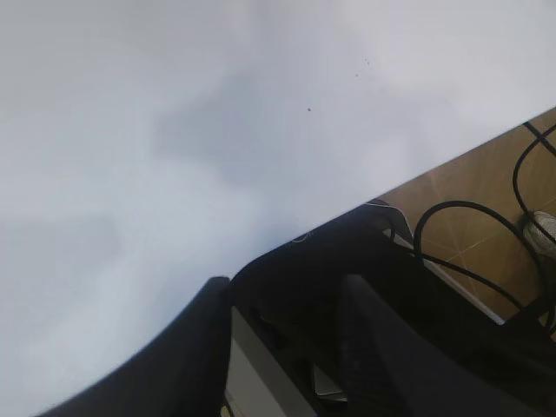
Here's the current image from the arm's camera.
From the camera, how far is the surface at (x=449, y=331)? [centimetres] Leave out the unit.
49.0
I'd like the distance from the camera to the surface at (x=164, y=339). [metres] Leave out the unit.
0.086
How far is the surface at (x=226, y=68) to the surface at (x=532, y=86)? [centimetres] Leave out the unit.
22.4
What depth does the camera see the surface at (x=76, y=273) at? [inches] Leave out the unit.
9.3
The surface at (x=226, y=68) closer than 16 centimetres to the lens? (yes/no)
no
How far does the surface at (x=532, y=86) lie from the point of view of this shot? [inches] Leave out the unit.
12.4
